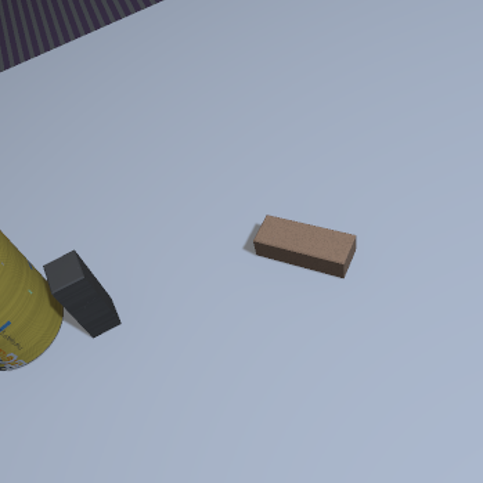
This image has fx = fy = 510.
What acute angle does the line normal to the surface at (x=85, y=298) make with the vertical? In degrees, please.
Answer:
90 deg
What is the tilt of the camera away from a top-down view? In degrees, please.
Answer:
38 deg
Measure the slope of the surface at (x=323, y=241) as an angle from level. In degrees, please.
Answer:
0 deg
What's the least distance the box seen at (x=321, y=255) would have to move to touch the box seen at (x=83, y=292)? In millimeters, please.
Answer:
95 millimetres
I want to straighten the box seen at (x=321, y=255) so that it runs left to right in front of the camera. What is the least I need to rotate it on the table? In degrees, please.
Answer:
25 deg
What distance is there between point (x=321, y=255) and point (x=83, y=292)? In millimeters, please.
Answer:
136 millimetres
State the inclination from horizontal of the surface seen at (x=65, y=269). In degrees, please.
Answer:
0 deg
